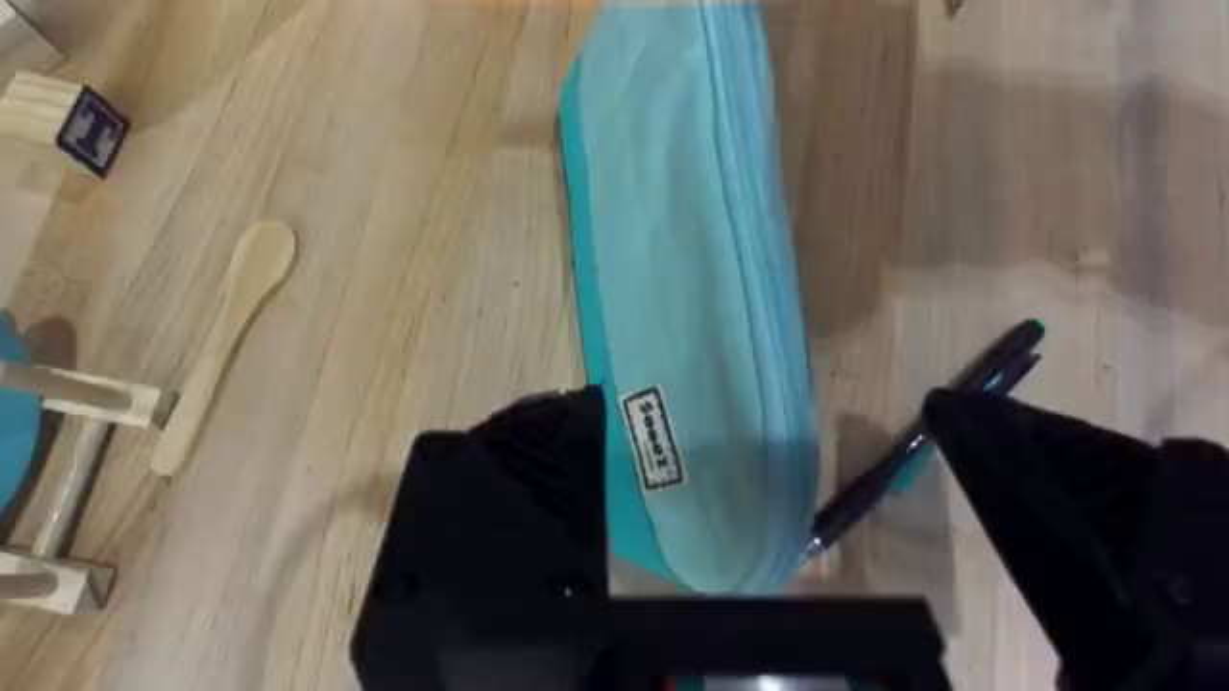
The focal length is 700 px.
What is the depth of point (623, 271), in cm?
24.7
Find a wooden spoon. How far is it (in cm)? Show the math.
Pixel: (262, 258)
Edge pixels: (170, 475), (278, 223)
Size in pixels = √((278 − 170)² + (475 − 223)²) = 274 px
Physical size ≈ 11.0 cm
Distance from the camera = focal length × physical size ÷ size in pixels = 700 × 11.0 ÷ 274 = 28.1 cm
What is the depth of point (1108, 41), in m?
0.327
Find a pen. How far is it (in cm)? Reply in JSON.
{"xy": [1005, 363], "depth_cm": 27.7}
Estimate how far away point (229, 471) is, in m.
0.274
